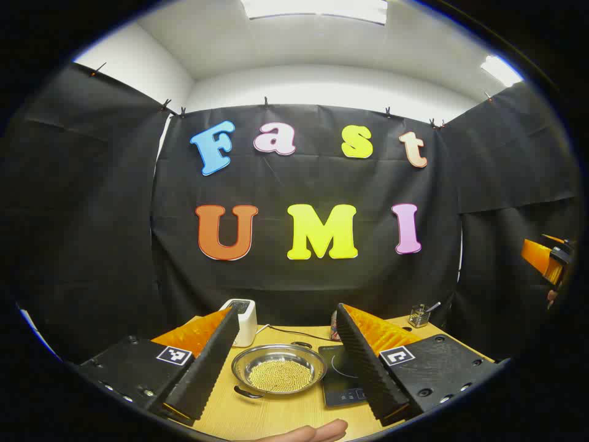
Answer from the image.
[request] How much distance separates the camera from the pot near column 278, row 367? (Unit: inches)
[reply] ~17.8 inches
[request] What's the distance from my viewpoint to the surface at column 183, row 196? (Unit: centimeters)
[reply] ~93.1 centimeters
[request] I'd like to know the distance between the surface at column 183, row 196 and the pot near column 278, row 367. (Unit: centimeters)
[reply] ~99.0 centimeters
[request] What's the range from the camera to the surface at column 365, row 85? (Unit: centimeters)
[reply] ~148.6 centimeters
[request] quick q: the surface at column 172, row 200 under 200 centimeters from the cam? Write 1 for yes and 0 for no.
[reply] 1
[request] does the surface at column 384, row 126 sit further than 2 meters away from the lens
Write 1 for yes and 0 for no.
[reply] 0
